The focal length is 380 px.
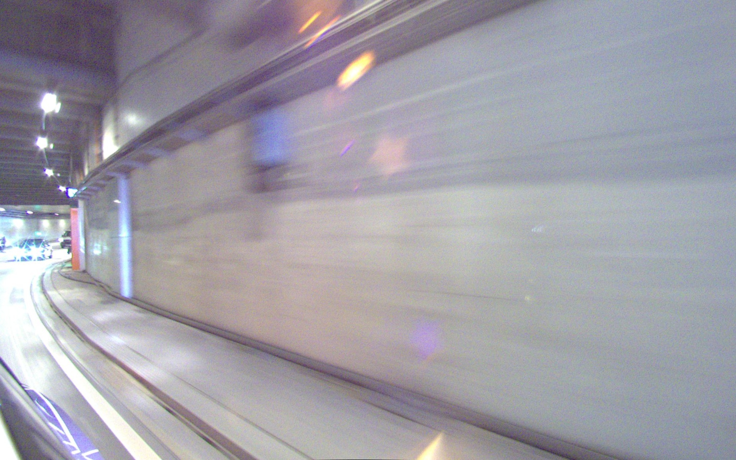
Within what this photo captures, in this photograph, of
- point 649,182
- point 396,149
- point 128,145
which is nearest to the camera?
point 649,182

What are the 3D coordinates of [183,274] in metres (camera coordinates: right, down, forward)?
(-2.96, 0.74, 6.34)

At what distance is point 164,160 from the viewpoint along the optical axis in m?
6.94

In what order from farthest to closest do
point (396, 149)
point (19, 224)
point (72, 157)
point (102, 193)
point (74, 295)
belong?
point (19, 224), point (72, 157), point (102, 193), point (74, 295), point (396, 149)

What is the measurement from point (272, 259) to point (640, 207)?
3569 mm

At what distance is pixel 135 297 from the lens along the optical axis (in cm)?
860

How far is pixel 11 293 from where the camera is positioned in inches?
426

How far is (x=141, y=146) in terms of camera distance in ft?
21.2

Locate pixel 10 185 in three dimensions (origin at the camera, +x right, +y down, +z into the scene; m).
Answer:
(-23.53, -2.81, 25.61)

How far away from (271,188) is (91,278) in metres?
12.8

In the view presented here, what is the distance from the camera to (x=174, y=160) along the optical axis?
6549 mm

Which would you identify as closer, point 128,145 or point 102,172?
point 128,145

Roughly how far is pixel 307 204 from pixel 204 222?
7.96 feet

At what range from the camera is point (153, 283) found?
24.4ft

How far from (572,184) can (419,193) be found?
1.12 m

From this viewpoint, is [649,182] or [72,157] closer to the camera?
[649,182]

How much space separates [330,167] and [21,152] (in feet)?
64.3

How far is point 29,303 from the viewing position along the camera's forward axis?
9.05 metres

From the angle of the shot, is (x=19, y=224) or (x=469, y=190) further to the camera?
(x=19, y=224)

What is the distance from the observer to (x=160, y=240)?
23.5 ft

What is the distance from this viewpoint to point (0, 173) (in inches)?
818

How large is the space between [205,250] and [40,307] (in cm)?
567

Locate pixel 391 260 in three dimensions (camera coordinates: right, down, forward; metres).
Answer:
(0.25, 0.27, 3.32)
